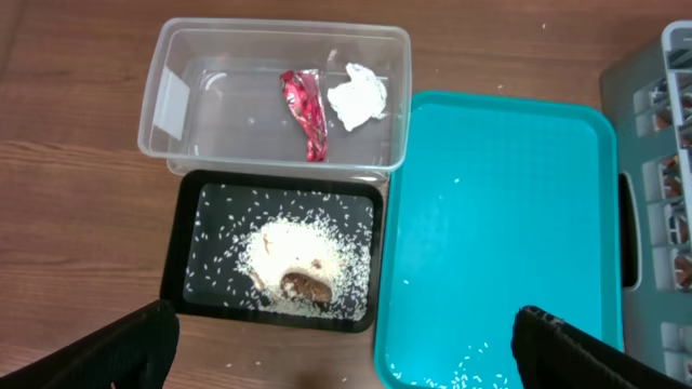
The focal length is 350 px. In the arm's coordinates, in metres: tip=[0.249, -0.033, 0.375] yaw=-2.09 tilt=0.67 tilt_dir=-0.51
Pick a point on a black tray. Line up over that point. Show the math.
Black tray: at (200, 178)
Going straight down, the gripper lands at: (347, 281)
Error right in the picture ~ -0.201 m
Error up in the picture ~ 0.136 m
Picture right, in the arm's axes = (cos(yaw), sin(yaw)) = (cos(-2.09), sin(-2.09)) = (-0.496, -0.868)
Picture up, in the arm's axes = (-sin(yaw), cos(yaw)) = (0.868, -0.496)
Move = error right * picture right + error up * picture up = -0.201 * (-0.496, -0.868) + 0.136 * (0.868, -0.496) = (0.218, 0.107) m
Target = tip + move = (0.249, -0.033) + (0.218, 0.107) = (0.467, 0.074) m
Length of the move = sqrt(0.218**2 + 0.107**2) = 0.243 m
Lined up to begin with (within 0.02 m)? 0.243 >= 0.02, so no
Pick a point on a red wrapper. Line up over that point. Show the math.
Red wrapper: at (298, 80)
Going straight down, the gripper lands at: (347, 281)
Error right in the picture ~ -0.069 m
Error up in the picture ~ 0.276 m
Picture right, in the arm's axes = (cos(yaw), sin(yaw)) = (cos(-2.09), sin(-2.09)) = (-0.496, -0.868)
Picture up, in the arm's axes = (-sin(yaw), cos(yaw)) = (0.868, -0.496)
Move = error right * picture right + error up * picture up = -0.069 * (-0.496, -0.868) + 0.276 * (0.868, -0.496) = (0.274, -0.077) m
Target = tip + move = (0.249, -0.033) + (0.274, -0.077) = (0.523, -0.110) m
Length of the move = sqrt(0.274**2 + (-0.077)**2) = 0.285 m
Lined up to begin with (within 0.02 m)? 0.285 >= 0.02, so no
